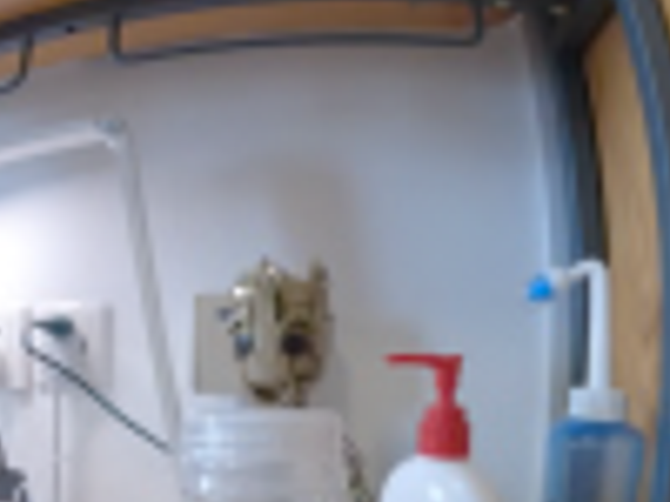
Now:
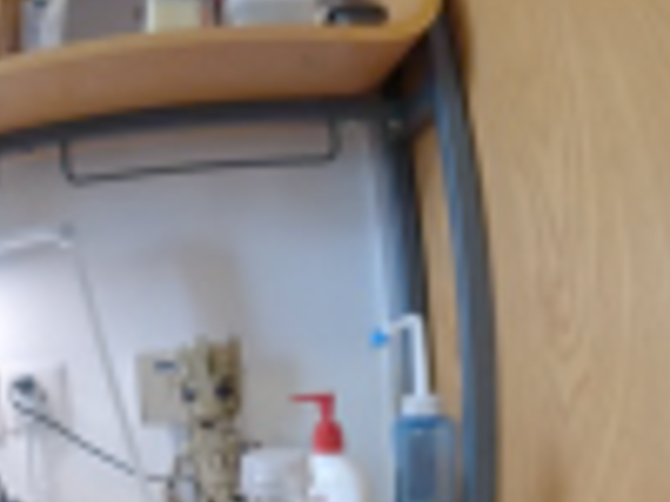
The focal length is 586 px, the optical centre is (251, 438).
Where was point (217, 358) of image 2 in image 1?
[289, 295]
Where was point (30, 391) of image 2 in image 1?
[63, 336]
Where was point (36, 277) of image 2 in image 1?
[87, 194]
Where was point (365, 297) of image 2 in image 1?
[522, 251]
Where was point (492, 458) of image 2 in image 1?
out of view
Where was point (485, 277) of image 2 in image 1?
out of view
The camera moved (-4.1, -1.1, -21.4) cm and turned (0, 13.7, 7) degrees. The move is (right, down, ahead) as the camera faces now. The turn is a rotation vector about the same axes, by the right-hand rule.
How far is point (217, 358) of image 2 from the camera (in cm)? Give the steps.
In image 1: (289, 295)
Lens distortion: small
With the camera's turn undone = (289, 295) rotated by (0, -13.7, -7) degrees = (130, 298)
Disparity in x = 130 - 217 = -87 px
Pixels from centre = 130 - 251 = -121 px
Depth = (focal length * move right - pixels from centre * move ahead) / disparity = (586 * (-4.1) - (-121) * (-21.4)) / (-87) = (-2402.6 - 2589.4) / (-87) = -4992 / (-87) = 57.4 cm
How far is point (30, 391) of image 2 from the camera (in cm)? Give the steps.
In image 1: (63, 336)
Lens distortion: too large to triangulate
Depth by eye ≈ 70.5 cm
